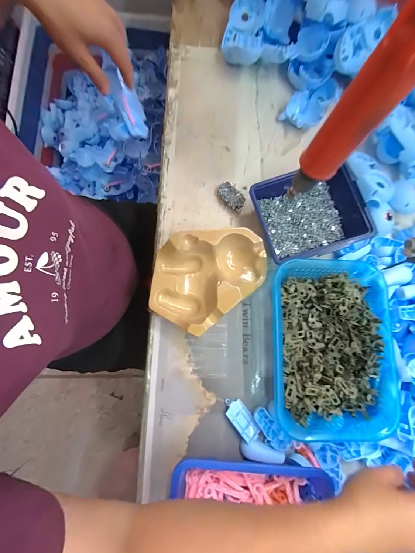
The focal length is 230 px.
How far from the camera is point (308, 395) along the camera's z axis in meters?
0.346

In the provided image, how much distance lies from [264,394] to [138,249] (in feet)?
1.341

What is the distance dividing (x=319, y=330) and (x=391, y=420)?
153 millimetres

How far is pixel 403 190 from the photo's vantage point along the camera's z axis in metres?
0.426

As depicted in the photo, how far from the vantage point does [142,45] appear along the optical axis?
0.950 m

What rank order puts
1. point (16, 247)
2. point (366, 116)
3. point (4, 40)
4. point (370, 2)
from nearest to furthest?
point (366, 116) → point (16, 247) → point (370, 2) → point (4, 40)

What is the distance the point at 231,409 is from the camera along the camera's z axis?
361 millimetres

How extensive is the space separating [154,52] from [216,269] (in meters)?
1.087

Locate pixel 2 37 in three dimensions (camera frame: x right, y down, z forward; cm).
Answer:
(-76.9, -89.8, 87.4)

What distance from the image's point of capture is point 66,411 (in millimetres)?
984

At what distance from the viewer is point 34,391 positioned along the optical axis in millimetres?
987

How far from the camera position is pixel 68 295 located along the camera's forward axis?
0.268m

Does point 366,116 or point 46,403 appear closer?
point 366,116

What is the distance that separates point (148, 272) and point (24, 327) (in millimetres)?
367

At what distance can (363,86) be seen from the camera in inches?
5.83

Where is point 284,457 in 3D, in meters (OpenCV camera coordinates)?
(0.116, 0.271, 0.350)

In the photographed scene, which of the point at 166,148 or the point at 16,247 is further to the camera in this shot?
the point at 166,148

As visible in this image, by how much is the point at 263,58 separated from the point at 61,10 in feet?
1.218

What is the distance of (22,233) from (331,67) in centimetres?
61.3

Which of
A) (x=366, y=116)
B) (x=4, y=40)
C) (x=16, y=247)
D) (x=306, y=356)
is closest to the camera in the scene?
(x=366, y=116)

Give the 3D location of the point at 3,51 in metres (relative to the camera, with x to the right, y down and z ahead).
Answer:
(-0.823, -0.911, 0.941)

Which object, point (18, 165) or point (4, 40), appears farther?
point (4, 40)

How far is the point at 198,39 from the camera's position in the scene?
49.3 cm
